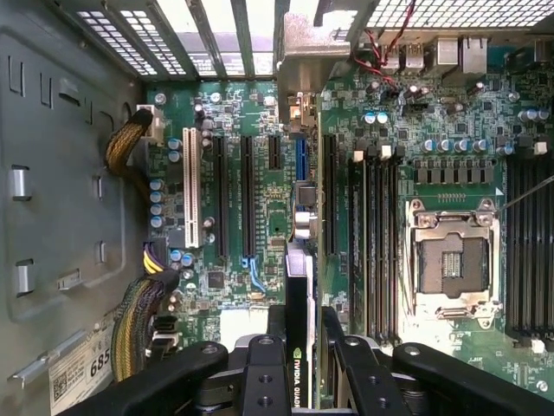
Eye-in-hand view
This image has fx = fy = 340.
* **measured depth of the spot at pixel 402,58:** 0.244 metres
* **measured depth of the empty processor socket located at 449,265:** 0.263 metres
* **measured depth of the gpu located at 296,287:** 0.149 metres
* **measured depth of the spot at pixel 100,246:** 0.200 metres
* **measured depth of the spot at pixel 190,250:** 0.257 metres
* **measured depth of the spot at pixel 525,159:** 0.253 metres
